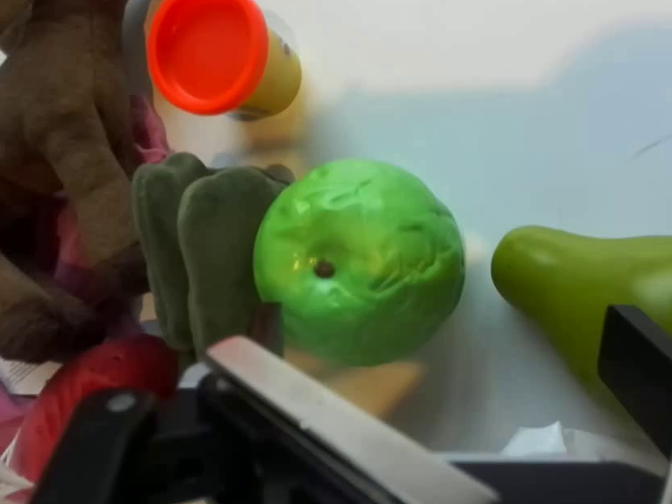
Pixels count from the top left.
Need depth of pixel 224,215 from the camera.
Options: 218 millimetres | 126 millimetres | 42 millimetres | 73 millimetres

218 millimetres

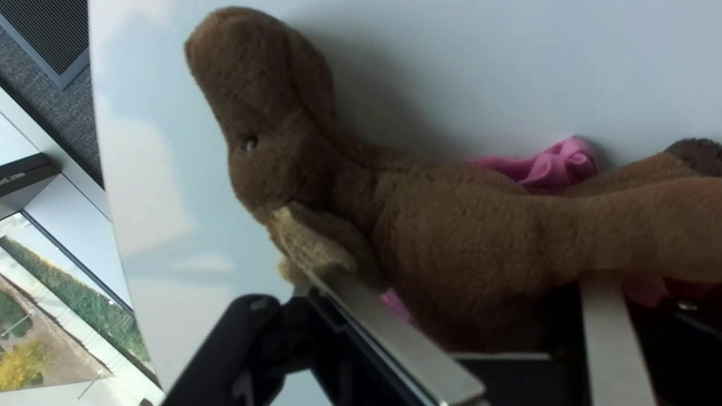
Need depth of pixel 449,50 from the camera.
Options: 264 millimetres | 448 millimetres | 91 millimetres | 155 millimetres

155 millimetres

